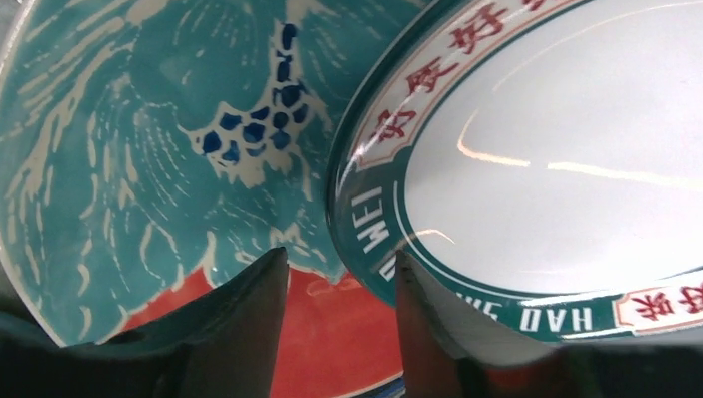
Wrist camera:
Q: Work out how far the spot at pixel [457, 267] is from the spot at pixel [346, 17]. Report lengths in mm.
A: 110 mm
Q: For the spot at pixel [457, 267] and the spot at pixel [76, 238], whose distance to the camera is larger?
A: the spot at pixel [457, 267]
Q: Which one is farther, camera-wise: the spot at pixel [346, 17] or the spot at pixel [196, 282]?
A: the spot at pixel [196, 282]
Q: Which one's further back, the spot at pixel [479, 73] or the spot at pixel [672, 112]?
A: the spot at pixel [672, 112]
